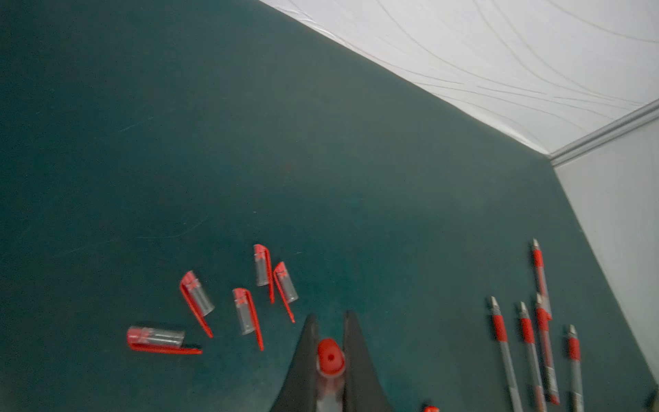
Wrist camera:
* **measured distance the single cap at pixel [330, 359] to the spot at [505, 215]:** 0.485 meters
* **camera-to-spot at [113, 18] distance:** 0.259 meters
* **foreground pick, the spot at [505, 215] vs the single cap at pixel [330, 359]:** the single cap at pixel [330, 359]
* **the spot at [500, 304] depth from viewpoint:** 0.328 meters
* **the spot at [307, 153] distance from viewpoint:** 0.294 meters
